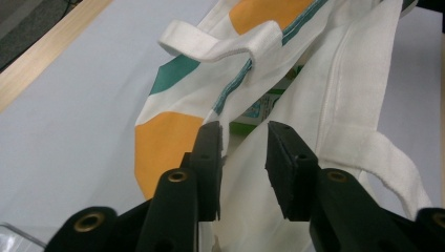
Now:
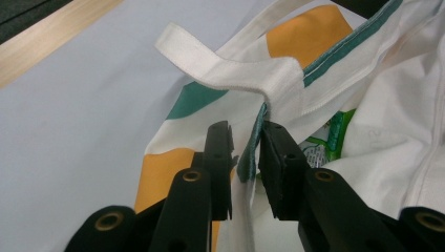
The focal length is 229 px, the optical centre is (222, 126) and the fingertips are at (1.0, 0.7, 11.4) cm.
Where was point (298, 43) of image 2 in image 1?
[258, 16]
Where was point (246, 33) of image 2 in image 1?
[215, 13]
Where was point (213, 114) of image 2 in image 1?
[188, 85]
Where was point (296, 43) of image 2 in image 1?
[257, 16]
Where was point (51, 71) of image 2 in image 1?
[50, 81]
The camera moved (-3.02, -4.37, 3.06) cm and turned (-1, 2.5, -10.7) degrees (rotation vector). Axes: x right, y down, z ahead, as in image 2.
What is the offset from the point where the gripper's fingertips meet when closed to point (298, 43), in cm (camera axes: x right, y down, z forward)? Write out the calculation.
In image 1: (258, 16)
Lens distortion: small
Corrected for the turn = (258, 16) rotated by (1, -2.5, 10.7) degrees = (268, 20)
Parallax in x = 268 - 298 = -30 px
Pixels from centre = 268 - 222 = 46 px
Depth = (focal length · move right - pixels from centre · move ahead) / parallax = (229 · (-3.02) - 46 · 3.06) / (-30) = (-691.58 - 140.76) / (-30) = -832.34 / (-30) = 27.7 cm
Right of the camera = (x - centre x) · depth / focal length = (298 - 222) · 27.7 / 229 = 9.2 cm
Down from the camera = (y - centre y) · depth / focal length = (43 - 126) · 27.7 / 229 = -10.0 cm
From the fingertips = (right, down, depth) - fingertips = (9.2, -10.0, 27.7) - (1.0, 0.7, 11.4) = (8.2, -10.7, 16.3) cm
Between the fingers? no
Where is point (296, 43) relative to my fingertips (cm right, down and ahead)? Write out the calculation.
In image 1: (257, 16)
Lens distortion: small
Corrected for the turn = (257, 16) rotated by (1, -2.5, 10.7) degrees = (267, 19)
Parallax in x = 267 - 296 = -29 px
Pixels from centre = 267 - 222 = 45 px
Depth = (focal length · move right - pixels from centre · move ahead) / parallax = (229 · (-3.02) - 45 · 3.06) / (-29) = (-691.58 - 137.7) / (-29) = -829.28 / (-29) = 28.6 cm
Right of the camera = (x - centre x) · depth / focal length = (296 - 222) · 28.6 / 229 = 9.2 cm
Down from the camera = (y - centre y) · depth / focal length = (43 - 126) · 28.6 / 229 = -10.4 cm
From the fingertips = (right, down, depth) - fingertips = (9.2, -10.4, 28.6) - (1.0, 0.7, 11.4) = (8.2, -11.1, 17.2) cm
Between the fingers? no
